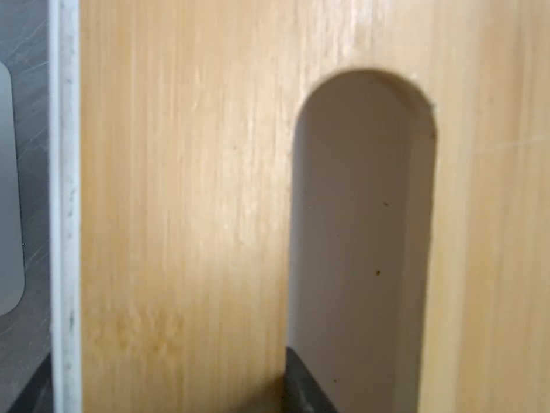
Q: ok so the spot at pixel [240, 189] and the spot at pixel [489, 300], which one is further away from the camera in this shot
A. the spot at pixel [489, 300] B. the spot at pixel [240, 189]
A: A
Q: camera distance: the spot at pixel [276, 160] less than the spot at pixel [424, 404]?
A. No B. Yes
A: B
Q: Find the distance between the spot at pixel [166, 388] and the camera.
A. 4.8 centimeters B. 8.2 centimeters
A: B
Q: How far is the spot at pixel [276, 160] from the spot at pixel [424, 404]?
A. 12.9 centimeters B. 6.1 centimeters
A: B
